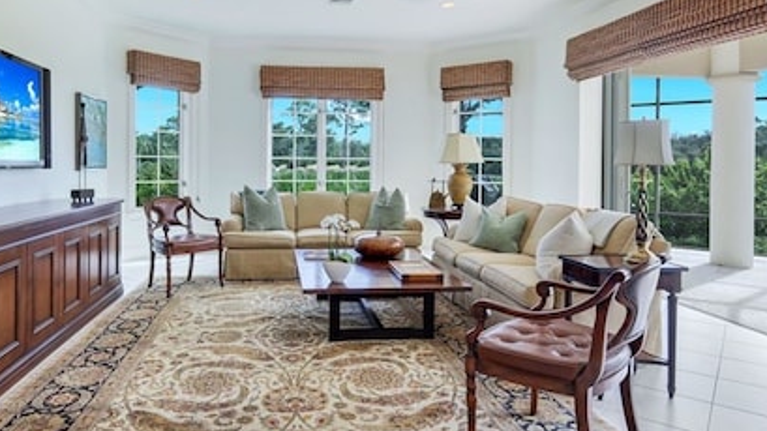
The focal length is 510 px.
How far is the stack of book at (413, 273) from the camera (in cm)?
345.1
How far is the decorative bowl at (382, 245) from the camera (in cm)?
394.3
